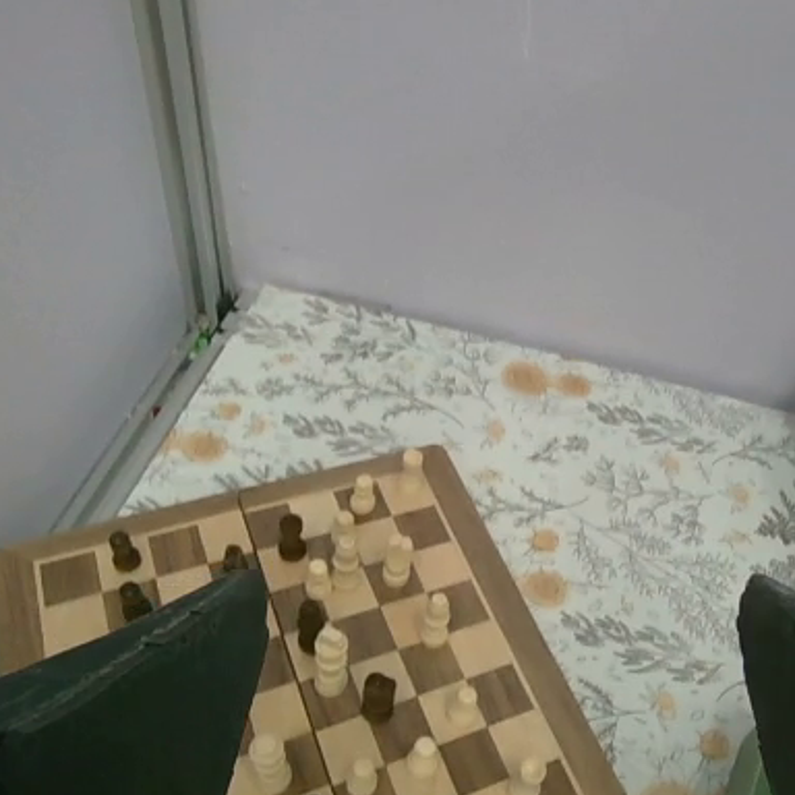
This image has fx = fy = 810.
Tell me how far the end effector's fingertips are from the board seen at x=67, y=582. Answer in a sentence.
It's 15.9 inches.

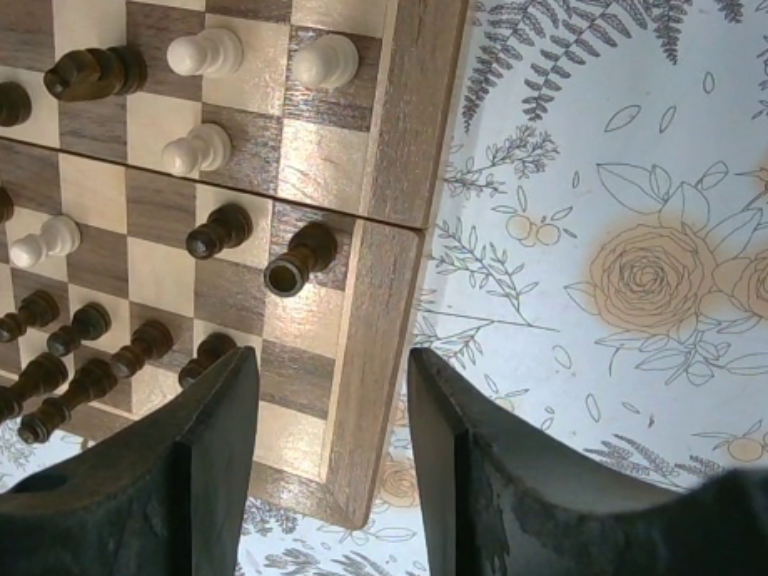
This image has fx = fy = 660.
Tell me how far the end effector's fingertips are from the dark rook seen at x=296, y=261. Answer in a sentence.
It's 2.6 inches.

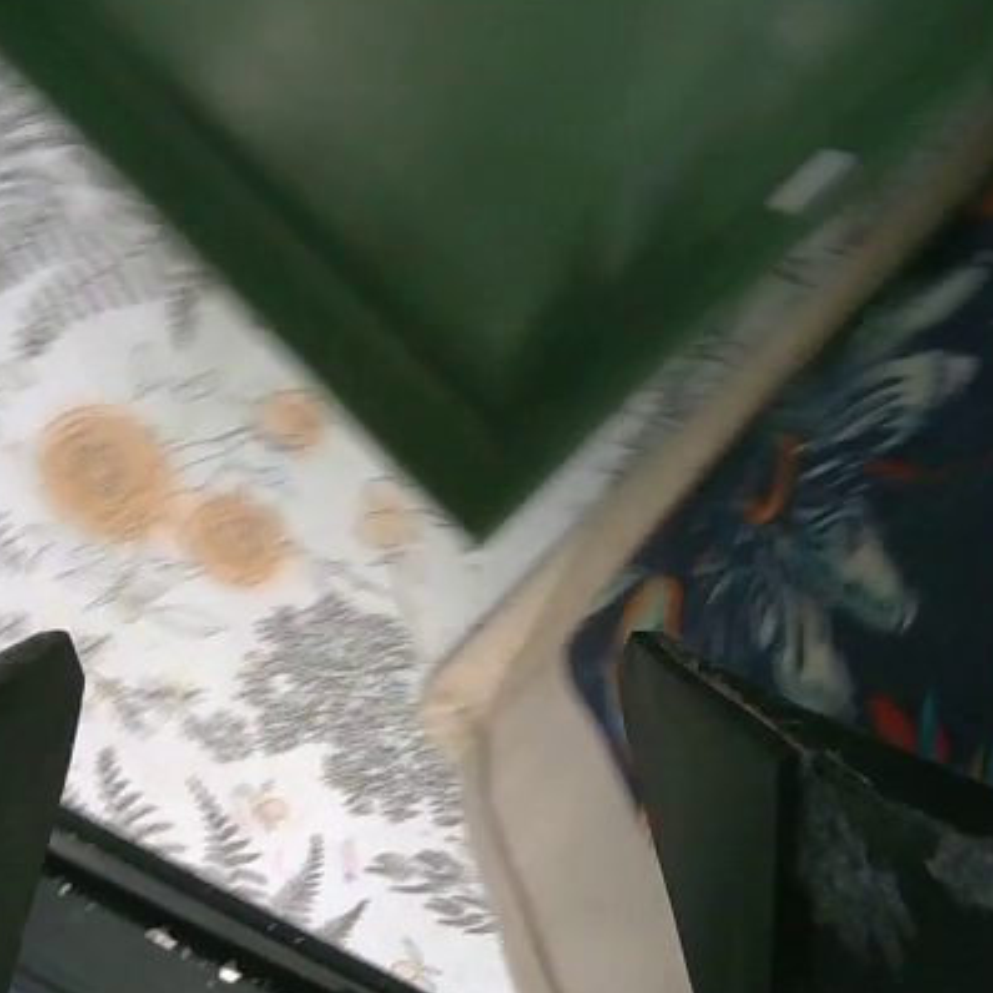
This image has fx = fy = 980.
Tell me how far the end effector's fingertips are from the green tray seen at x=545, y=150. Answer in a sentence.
It's 5.5 inches.

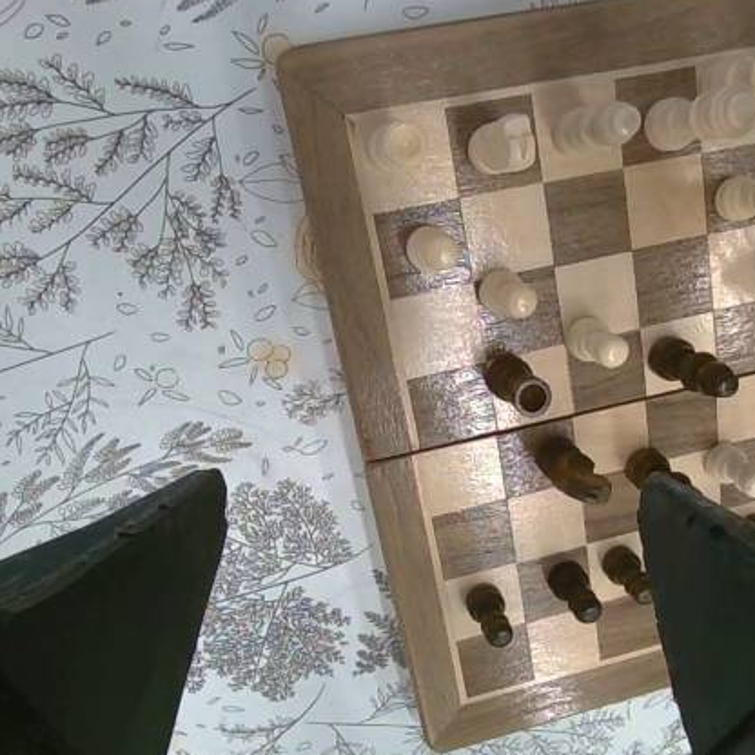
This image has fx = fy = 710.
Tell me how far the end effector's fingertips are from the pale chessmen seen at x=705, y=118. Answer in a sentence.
It's 5.9 inches.

